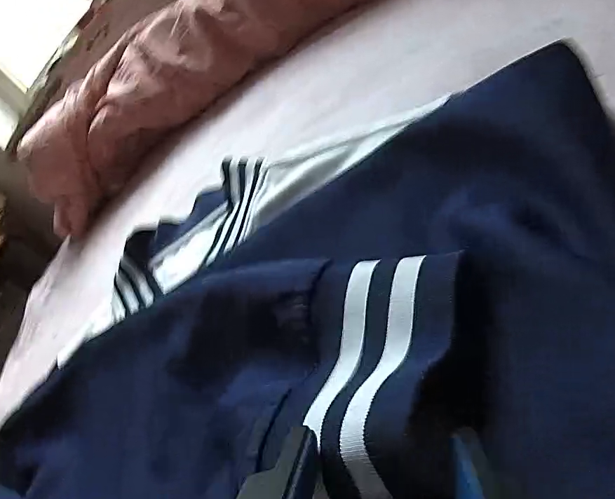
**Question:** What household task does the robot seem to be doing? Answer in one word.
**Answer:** Folding

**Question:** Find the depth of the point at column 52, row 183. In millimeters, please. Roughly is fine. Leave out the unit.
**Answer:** 732

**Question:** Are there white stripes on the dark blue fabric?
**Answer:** Yes, there are white stripes on the dark blue fabric.

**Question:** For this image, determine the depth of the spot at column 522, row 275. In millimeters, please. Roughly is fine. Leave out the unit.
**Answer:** 128

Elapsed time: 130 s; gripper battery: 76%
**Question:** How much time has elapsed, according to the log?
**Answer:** The elapsed time is 130 s.

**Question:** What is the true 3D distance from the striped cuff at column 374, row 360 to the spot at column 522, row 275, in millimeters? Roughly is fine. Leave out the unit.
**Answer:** 56

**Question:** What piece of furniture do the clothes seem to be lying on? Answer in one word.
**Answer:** Bed

